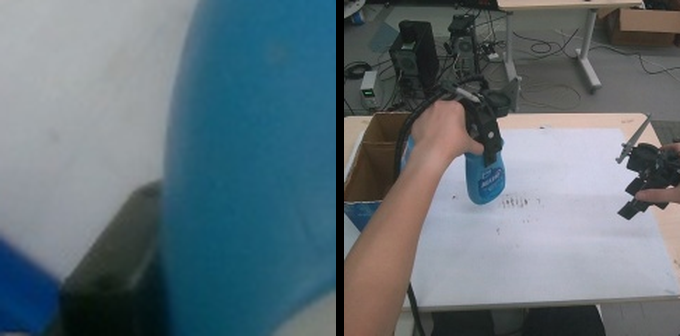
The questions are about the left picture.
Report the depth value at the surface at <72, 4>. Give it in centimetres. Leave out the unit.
30.5
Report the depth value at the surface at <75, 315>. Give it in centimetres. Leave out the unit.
7.7
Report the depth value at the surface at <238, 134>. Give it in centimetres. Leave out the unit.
7.6
